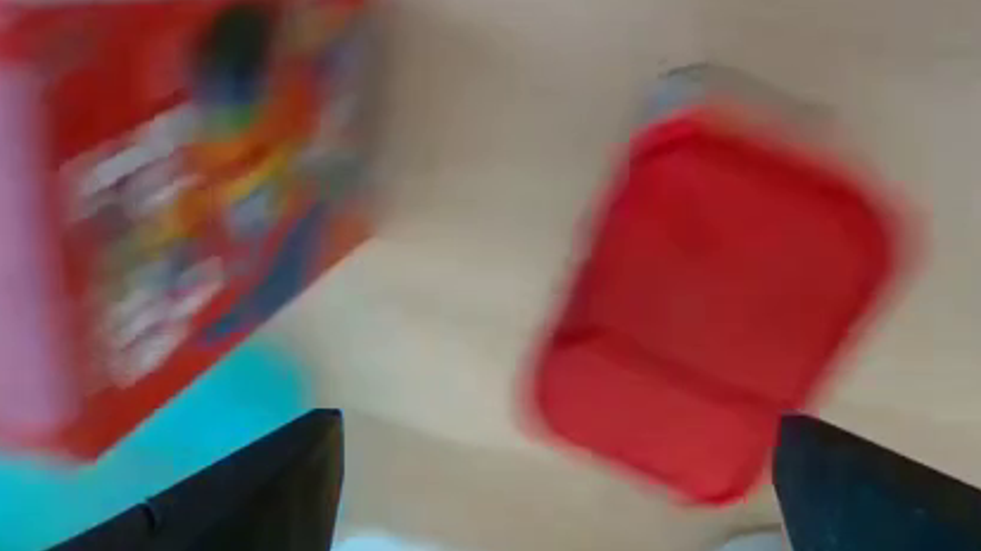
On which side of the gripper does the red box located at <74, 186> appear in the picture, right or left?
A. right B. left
B. left

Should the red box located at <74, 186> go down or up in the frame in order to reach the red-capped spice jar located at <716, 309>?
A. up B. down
B. down

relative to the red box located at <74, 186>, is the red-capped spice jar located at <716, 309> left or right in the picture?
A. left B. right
B. right

